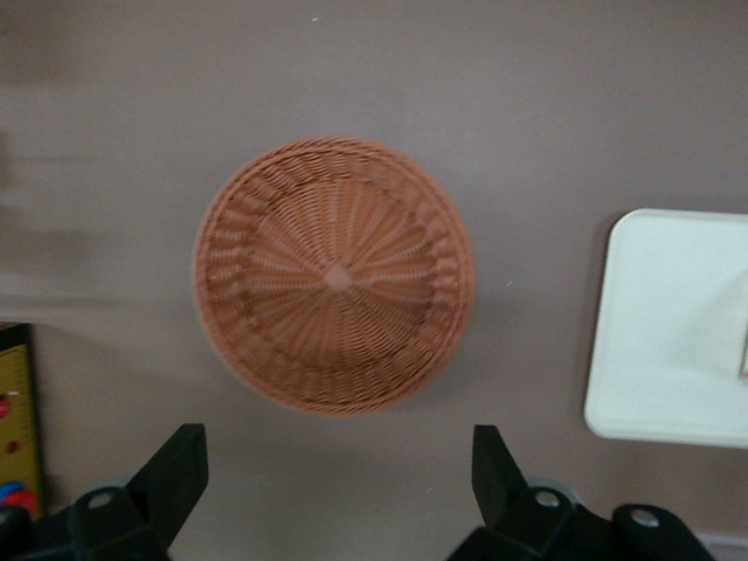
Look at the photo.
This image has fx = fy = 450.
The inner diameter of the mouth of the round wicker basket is 273 millimeters.
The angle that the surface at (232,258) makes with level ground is 53°.
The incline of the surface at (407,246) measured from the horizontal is 7°.
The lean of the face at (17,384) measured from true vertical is 2°.
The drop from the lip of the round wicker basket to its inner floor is 47 millimeters.
